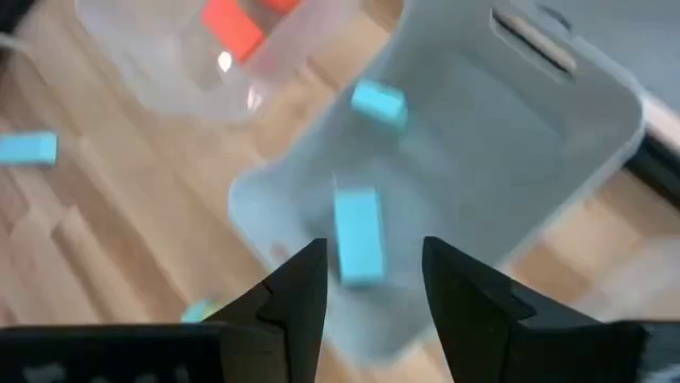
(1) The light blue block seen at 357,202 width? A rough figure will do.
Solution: 3 cm
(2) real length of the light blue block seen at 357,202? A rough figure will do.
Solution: 6 cm
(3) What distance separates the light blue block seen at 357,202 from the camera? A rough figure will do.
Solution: 24 cm
